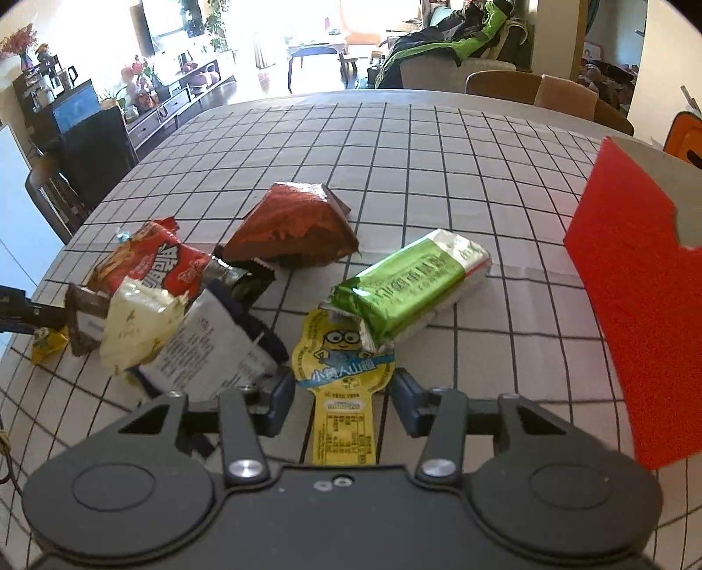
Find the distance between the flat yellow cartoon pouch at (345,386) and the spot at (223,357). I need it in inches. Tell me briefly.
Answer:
Around 2.8 inches, point to point.
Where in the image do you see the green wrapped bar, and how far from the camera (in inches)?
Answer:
(408,285), 7.3 inches
